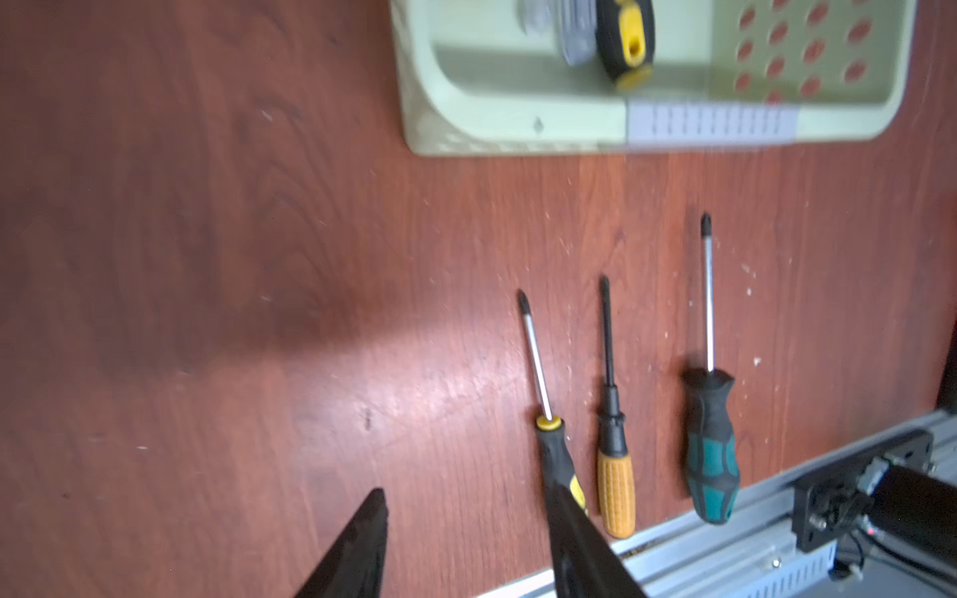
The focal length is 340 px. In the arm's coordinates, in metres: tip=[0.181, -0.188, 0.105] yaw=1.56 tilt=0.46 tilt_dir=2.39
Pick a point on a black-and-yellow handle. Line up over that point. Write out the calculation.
Black-and-yellow handle: at (629, 30)
Where the gripper would land: (419, 378)
Offset right in the picture ≈ 0.103 m
Offset up in the picture ≈ 0.164 m
Picture right, in the arm's axes = (cos(yaw), sin(yaw)) = (cos(1.56), sin(1.56)) = (0.011, 1.000)
Picture up, in the arm's axes = (-sin(yaw), cos(yaw)) = (-1.000, 0.011)
Move = offset right * picture right + offset up * picture up = 0.103 * (0.011, 1.000) + 0.164 * (-1.000, 0.011) = (-0.163, 0.105) m
New position = tip + move = (0.181, -0.188) + (-0.163, 0.105) = (0.018, -0.083) m
Distance to move = sqrt((-0.163)^2 + 0.105^2) = 0.194 m
Lined up already (within 0.02 m)? 0.194 >= 0.02, so no
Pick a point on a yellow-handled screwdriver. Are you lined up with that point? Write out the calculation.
Yellow-handled screwdriver: at (616, 476)
Where the gripper would land: (419, 378)
Offset right in the picture ≈ 0.122 m
Offset up in the picture ≈ -0.070 m
Picture right, in the arm's axes = (cos(yaw), sin(yaw)) = (cos(1.56), sin(1.56)) = (0.011, 1.000)
Picture up, in the arm's axes = (-sin(yaw), cos(yaw)) = (-1.000, 0.011)
Move = offset right * picture right + offset up * picture up = 0.122 * (0.011, 1.000) + (-0.070) * (-1.000, 0.011) = (0.071, 0.121) m
New position = tip + move = (0.181, -0.188) + (0.071, 0.121) = (0.252, -0.067) m
Distance to move = sqrt(0.071^2 + 0.121^2) = 0.140 m
Lined up (within 0.02 m)? 0.140 >= 0.02, so no
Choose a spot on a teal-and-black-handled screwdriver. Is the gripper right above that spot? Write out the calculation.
Teal-and-black-handled screwdriver: at (713, 474)
Where the gripper would land: (419, 378)
Offset right in the picture ≈ 0.196 m
Offset up in the picture ≈ -0.078 m
Picture right, in the arm's axes = (cos(yaw), sin(yaw)) = (cos(1.56), sin(1.56)) = (0.011, 1.000)
Picture up, in the arm's axes = (-sin(yaw), cos(yaw)) = (-1.000, 0.011)
Move = offset right * picture right + offset up * picture up = 0.196 * (0.011, 1.000) + (-0.078) * (-1.000, 0.011) = (0.080, 0.195) m
New position = tip + move = (0.181, -0.188) + (0.080, 0.195) = (0.261, 0.007) m
Distance to move = sqrt(0.080^2 + 0.195^2) = 0.211 m
Lined up (within 0.02 m)? 0.211 >= 0.02, so no
